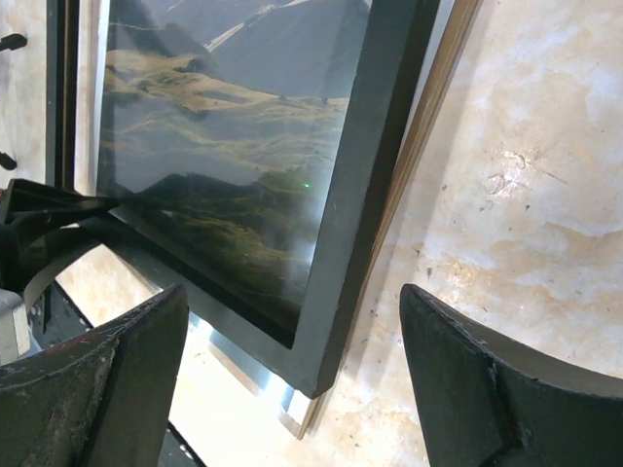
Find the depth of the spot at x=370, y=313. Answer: It's 22.8 centimeters away.
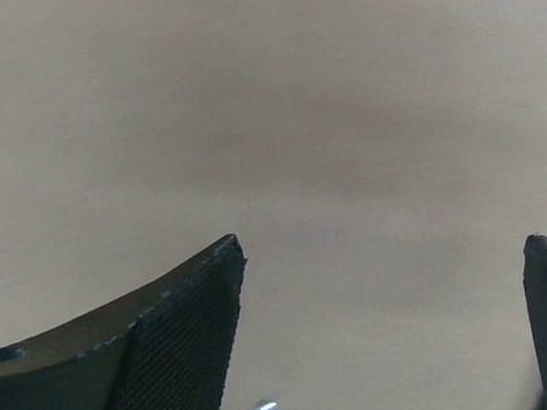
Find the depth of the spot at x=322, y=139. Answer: It's 19.0 centimeters away.
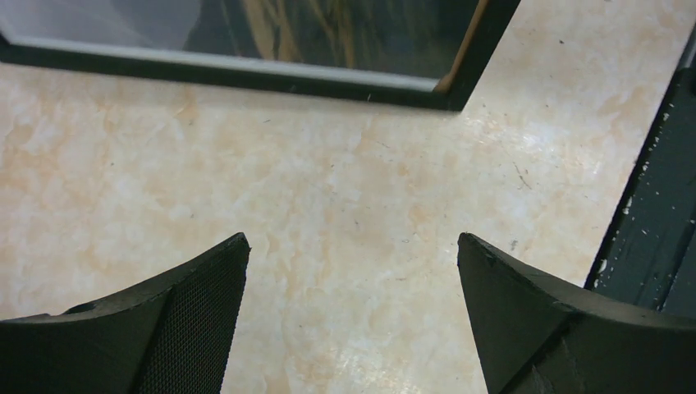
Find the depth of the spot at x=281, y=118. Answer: It's 37.3 centimeters away.
